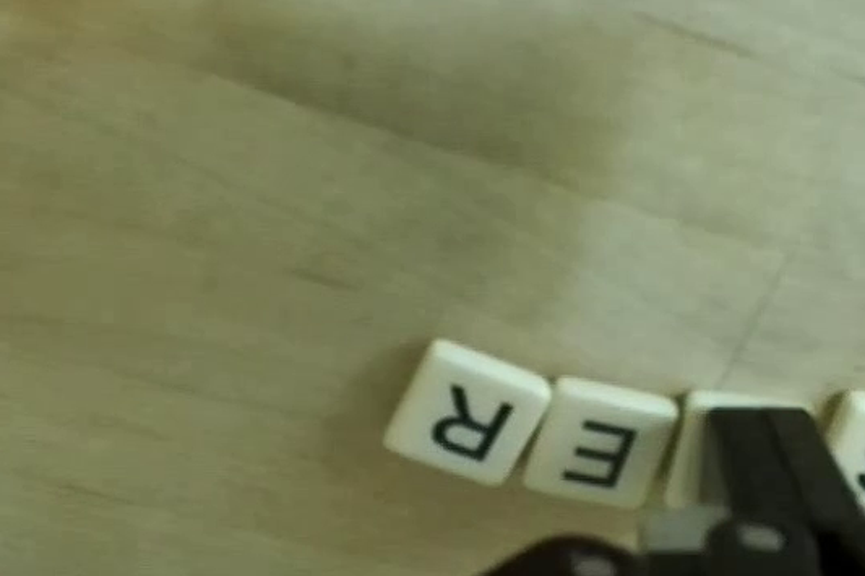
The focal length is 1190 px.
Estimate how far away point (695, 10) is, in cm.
14.0
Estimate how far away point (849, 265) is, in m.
0.160
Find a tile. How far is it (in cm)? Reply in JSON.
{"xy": [468, 416], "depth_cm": 16.7}
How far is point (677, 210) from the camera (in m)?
0.155
